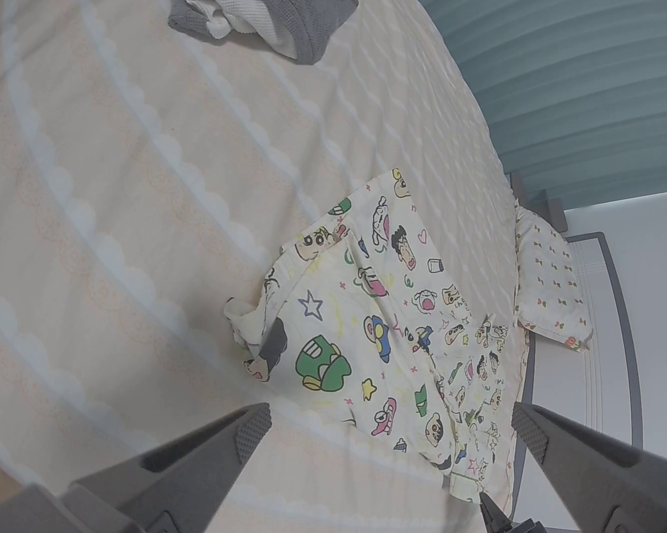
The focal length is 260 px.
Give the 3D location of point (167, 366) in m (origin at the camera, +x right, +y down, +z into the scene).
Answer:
(-0.109, 0.061, 0.150)

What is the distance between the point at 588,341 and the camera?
0.677 m

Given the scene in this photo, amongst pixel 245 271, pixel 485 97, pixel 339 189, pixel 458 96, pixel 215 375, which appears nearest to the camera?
pixel 215 375

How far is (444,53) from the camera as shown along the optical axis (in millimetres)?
732

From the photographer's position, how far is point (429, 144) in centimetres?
46.4

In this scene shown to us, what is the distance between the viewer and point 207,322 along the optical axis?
0.569ft

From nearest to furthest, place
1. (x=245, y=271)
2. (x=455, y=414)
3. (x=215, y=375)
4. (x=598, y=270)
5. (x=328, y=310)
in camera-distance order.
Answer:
(x=215, y=375) < (x=245, y=271) < (x=328, y=310) < (x=455, y=414) < (x=598, y=270)

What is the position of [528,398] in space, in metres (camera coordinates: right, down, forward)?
(0.753, 0.527, 0.752)

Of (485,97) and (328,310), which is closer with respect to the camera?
(328,310)

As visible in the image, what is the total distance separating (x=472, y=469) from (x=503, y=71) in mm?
1632

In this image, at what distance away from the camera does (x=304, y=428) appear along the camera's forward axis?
194mm

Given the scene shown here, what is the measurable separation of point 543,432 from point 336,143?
0.308 meters

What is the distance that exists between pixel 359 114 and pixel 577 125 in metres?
1.501

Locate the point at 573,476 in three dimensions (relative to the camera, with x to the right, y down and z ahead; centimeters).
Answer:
(6.2, 5.9, 3.7)

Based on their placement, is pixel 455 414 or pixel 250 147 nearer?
pixel 250 147

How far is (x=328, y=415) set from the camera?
0.210 m

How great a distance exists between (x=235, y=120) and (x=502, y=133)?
1585 mm

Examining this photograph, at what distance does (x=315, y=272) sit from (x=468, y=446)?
1.302 ft

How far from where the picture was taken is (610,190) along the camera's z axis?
3.265 ft

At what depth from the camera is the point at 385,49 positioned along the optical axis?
1.377ft

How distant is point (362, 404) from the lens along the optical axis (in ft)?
0.724

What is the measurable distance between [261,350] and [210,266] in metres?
0.069

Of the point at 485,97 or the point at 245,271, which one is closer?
the point at 245,271
